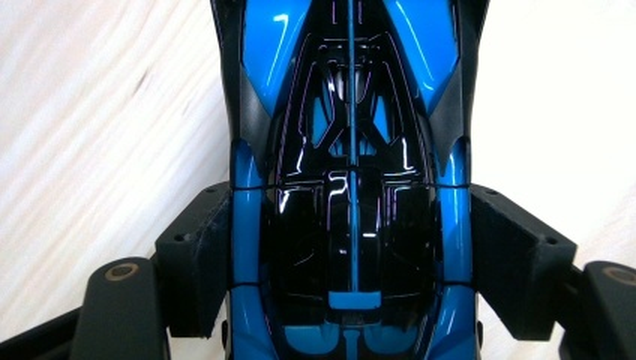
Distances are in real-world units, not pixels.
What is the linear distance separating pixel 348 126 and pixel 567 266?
53 millimetres

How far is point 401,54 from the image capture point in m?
0.077

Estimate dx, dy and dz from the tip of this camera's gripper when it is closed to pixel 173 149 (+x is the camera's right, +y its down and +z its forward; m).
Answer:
(-0.077, -0.021, 0.038)

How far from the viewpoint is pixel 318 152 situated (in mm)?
79

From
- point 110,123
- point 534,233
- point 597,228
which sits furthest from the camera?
point 110,123

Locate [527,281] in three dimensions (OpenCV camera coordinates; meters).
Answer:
(0.042, 0.020, 0.064)

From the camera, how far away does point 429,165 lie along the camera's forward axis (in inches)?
3.04

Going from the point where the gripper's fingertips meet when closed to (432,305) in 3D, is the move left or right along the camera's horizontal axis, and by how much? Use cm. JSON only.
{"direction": "right", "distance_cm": 1.7}

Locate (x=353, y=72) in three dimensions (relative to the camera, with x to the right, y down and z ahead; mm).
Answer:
(9, -26, 79)

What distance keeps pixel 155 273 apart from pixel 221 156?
91 mm

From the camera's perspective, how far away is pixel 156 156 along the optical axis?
15.1 cm

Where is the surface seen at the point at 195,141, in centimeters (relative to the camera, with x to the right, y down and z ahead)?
(-5.6, -1.7, 15.0)

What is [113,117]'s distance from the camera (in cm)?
15.4

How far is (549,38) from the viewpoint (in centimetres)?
14.4

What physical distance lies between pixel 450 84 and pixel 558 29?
11.3 centimetres

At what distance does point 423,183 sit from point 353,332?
38 millimetres

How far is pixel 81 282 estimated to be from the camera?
0.146 metres

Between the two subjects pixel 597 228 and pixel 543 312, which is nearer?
pixel 543 312

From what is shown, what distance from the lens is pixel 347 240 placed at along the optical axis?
0.072m

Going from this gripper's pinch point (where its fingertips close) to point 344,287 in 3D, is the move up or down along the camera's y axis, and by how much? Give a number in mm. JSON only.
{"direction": "down", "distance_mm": 17}

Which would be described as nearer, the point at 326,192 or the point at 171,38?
the point at 326,192

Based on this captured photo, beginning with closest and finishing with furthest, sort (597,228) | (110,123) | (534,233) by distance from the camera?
(534,233) < (597,228) < (110,123)

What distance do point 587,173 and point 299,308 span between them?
0.452 feet

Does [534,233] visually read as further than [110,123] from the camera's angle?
No

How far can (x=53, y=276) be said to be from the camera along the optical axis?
0.148 m

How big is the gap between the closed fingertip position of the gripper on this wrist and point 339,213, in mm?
40

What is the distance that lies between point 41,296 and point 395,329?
16.2cm
